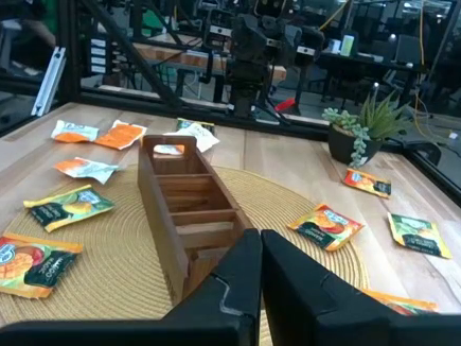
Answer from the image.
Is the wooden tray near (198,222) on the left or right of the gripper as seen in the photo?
left
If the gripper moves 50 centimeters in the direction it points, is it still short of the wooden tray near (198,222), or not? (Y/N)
N
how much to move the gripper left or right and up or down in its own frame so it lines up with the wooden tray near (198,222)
left: 4.4 centimeters, down: 8.8 centimeters
